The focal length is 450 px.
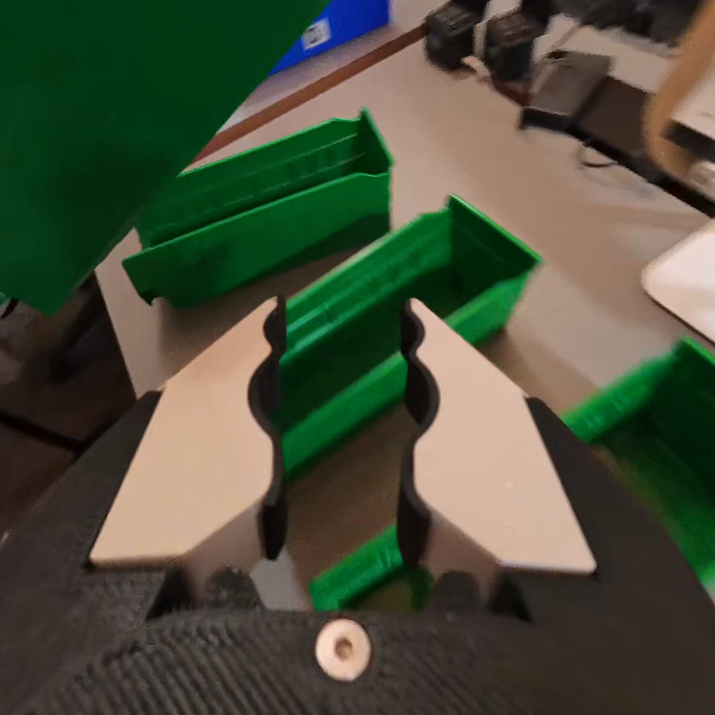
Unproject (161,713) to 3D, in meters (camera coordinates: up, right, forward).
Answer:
(-0.036, -0.020, 0.046)

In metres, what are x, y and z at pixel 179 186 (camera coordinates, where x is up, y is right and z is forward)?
(0.185, -0.193, 0.470)

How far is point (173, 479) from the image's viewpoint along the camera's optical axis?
7.4 cm

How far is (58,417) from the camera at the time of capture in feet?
4.480

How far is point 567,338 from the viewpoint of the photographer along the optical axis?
16.17 inches

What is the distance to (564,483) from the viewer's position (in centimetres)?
7.6

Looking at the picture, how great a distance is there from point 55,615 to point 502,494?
6.4cm

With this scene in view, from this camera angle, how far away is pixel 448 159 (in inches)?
21.66

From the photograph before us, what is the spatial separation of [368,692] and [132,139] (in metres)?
0.173

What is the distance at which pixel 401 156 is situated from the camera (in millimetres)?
569

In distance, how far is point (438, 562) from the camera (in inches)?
2.97

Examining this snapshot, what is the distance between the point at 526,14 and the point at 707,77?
1.311 feet

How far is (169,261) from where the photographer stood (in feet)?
1.444

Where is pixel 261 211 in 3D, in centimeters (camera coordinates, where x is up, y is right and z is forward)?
(14.0, -9.2, 41.9)

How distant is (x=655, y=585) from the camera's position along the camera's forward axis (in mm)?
62
